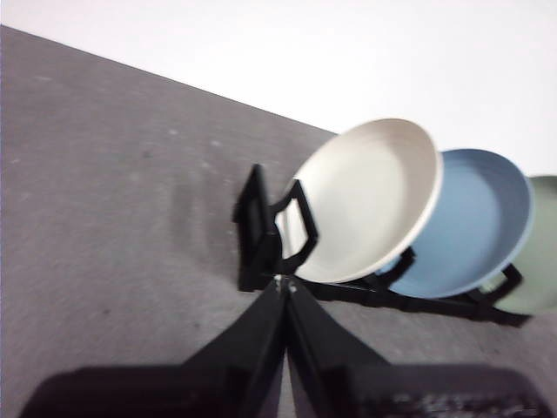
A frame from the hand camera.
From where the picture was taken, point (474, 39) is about 31.4 inches away.
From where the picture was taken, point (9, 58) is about 22.2 inches away.
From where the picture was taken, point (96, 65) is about 25.8 inches away.
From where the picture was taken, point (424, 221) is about 13.2 inches away.
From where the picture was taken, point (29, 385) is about 10.1 inches away.
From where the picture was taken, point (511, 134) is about 38.2 inches away.
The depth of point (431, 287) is 17.0 inches.
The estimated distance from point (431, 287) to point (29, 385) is 14.6 inches.
